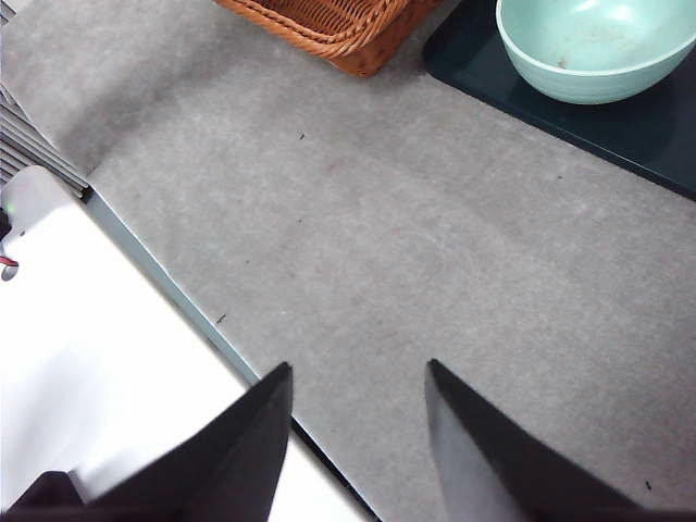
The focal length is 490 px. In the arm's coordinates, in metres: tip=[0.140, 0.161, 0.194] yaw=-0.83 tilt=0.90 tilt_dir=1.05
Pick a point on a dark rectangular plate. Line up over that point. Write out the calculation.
Dark rectangular plate: pixel (644, 133)
Going straight down, the gripper lands at: (466, 451)
Error right in the image ≈ 0.127 m
Error up in the image ≈ 0.182 m
Image right, in the arm's axes = (cos(yaw), sin(yaw)) = (cos(-0.83), sin(-0.83)) = (0.675, -0.738)
Image up, in the arm's axes = (-sin(yaw), cos(yaw)) = (0.738, 0.675)
Move = error right × image right + error up × image up = 0.127 × (0.675, -0.738) + 0.182 × (0.738, 0.675) = (0.220, 0.029) m
New position = tip + move = (0.140, 0.161) + (0.220, 0.029) = (0.360, 0.190) m
Length of the move = √(0.220² + 0.029²) = 0.222 m
Lined up to begin with (within 0.02 m)? 0.222 ≥ 0.02, so no
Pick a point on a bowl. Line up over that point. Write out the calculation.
Bowl: pixel (583, 51)
Going straight down, the gripper lands at: (466, 451)
Error right in the image ≈ 0.105 m
Error up in the image ≈ 0.255 m
Image right, in the arm's axes = (cos(yaw), sin(yaw)) = (cos(-0.83), sin(-0.83)) = (0.675, -0.738)
Image up, in the arm's axes = (-sin(yaw), cos(yaw)) = (0.738, 0.675)
Move = error right × image right + error up × image up = 0.105 × (0.675, -0.738) + 0.255 × (0.738, 0.675) = (0.259, 0.095) m
New position = tip + move = (0.140, 0.161) + (0.259, 0.095) = (0.399, 0.256) m
Length of the move = √(0.259² + 0.095²) = 0.276 m
Lined up to begin with (within 0.02 m)? 0.276 ≥ 0.02, so no
